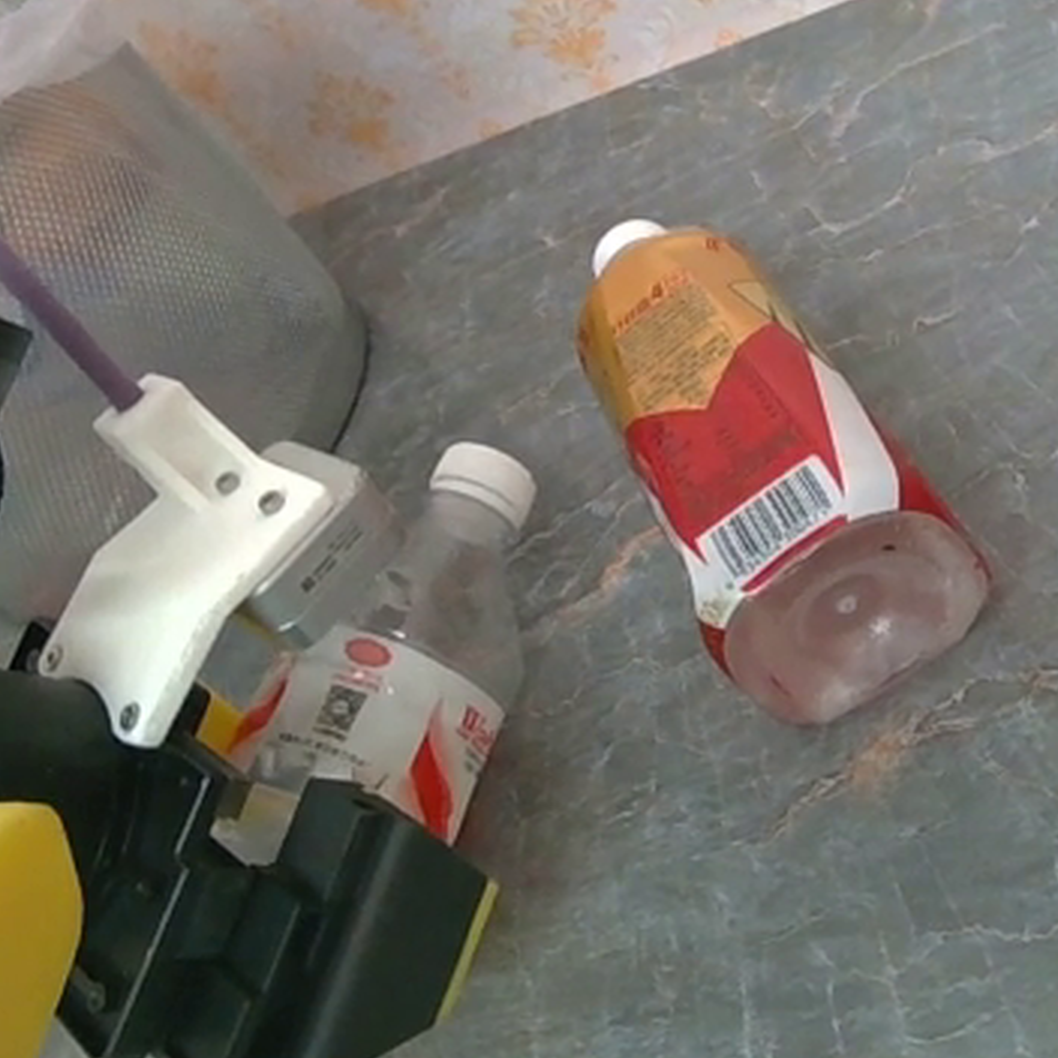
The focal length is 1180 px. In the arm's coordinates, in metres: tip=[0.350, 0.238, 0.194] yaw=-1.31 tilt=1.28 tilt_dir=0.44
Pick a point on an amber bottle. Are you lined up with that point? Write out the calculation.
Amber bottle: at (755, 476)
Spot straight below the gripper: below the image
Error right in the image ≈ -0.038 m
Error up in the image ≈ 0.141 m
Image right, in the arm's axes = (cos(yaw), sin(yaw)) = (cos(-1.31), sin(-1.31)) = (0.258, -0.966)
Image up, in the arm's axes = (-sin(yaw), cos(yaw)) = (0.966, 0.258)
Move = error right · image right + error up · image up = -0.038 · (0.258, -0.966) + 0.141 · (0.966, 0.258) = (0.126, 0.073) m
Target = tip + move = (0.350, 0.238) + (0.126, 0.073) = (0.476, 0.311) m
Distance to move = √(0.126² + 0.073²) = 0.146 m
Lined up (within 0.02 m)? 0.146 ≥ 0.02, so no
